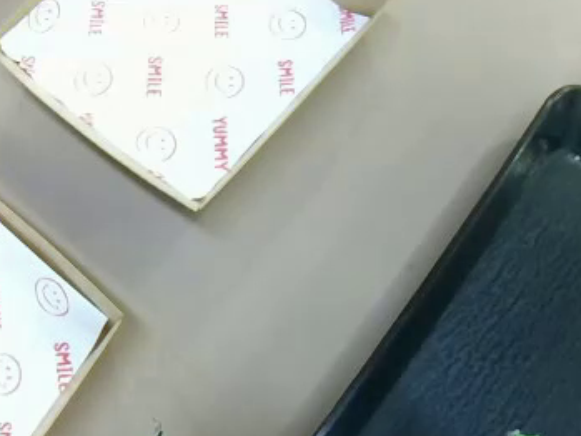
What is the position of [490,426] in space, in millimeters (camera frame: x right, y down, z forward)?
(86, 89, 239)

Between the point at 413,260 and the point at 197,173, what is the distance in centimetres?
10.0

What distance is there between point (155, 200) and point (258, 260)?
0.172 ft

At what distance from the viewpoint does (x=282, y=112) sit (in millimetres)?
264

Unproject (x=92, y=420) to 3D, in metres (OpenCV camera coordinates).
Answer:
(-0.083, 0.082, 0.231)

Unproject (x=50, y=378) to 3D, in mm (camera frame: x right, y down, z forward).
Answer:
(-101, 65, 233)

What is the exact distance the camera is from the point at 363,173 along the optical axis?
0.878 ft

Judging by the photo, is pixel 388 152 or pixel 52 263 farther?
pixel 388 152

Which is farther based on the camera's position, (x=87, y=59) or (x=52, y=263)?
(x=87, y=59)

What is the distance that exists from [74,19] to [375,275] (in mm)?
185

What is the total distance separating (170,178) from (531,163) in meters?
0.166

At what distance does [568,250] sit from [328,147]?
12.3 centimetres

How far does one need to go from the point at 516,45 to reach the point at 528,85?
2.4cm

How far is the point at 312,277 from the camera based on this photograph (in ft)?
0.835

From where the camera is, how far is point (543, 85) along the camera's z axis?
0.290m

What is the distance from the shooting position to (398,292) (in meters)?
0.254

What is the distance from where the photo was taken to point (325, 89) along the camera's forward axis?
0.912ft

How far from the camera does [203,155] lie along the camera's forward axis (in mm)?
258

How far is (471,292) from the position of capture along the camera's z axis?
0.255m

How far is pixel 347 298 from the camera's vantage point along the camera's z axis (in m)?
0.252
